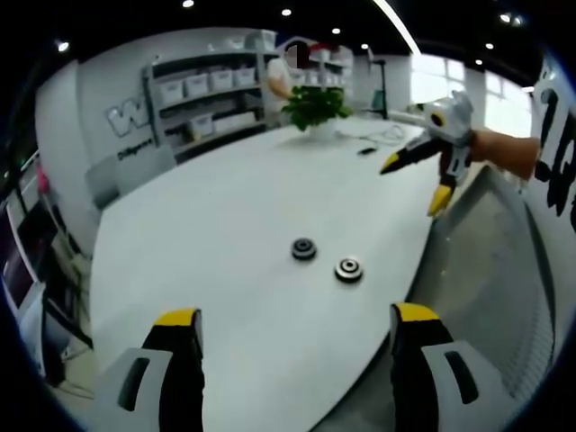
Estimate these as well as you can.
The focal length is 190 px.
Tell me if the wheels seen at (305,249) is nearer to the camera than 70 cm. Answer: Yes.
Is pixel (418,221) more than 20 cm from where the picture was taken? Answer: Yes.
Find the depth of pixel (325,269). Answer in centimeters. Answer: 30 cm.
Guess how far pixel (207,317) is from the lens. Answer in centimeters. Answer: 24 cm.
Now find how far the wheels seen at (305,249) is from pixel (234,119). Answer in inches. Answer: 101 in.
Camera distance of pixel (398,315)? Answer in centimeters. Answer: 9 cm.
